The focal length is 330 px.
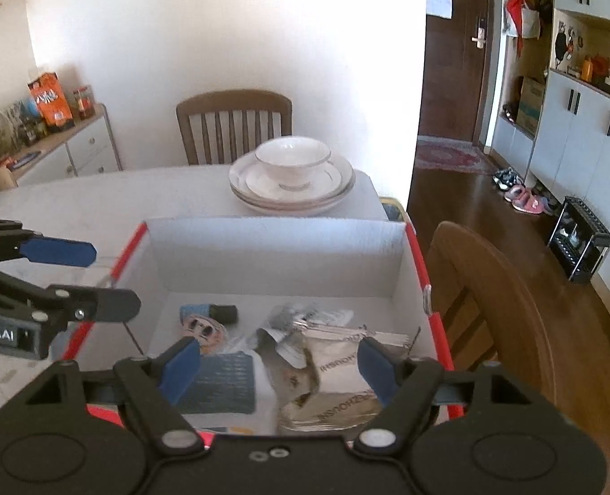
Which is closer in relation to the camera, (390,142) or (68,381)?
(68,381)

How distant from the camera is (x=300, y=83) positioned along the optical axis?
1.149 m

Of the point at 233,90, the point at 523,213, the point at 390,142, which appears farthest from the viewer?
the point at 523,213

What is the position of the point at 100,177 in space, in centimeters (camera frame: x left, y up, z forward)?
(48.3, 17.5, 68.2)

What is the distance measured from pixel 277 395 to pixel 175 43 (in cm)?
127.1

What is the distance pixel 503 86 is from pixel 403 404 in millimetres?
3119

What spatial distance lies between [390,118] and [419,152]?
1.502m

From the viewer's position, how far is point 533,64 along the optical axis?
6.126 feet

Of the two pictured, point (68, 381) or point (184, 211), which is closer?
point (68, 381)

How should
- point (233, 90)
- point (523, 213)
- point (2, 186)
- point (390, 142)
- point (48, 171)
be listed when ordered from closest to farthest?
point (2, 186) < point (48, 171) < point (233, 90) < point (390, 142) < point (523, 213)

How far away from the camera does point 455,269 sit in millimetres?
477

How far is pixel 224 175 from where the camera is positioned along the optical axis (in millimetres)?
639

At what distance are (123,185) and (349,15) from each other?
3.094ft

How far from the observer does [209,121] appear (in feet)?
3.977

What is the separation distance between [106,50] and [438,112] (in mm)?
2601

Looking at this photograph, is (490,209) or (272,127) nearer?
(272,127)

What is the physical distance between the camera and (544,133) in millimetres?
1793

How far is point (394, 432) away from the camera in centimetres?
5.8

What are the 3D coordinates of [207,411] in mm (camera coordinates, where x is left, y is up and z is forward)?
(75, -129, 233)

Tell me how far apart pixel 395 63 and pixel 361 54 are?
132 millimetres

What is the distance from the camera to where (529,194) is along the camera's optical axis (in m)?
1.969

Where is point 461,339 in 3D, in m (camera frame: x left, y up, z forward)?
(-0.244, -0.138, 0.465)

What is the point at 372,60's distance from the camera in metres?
1.077
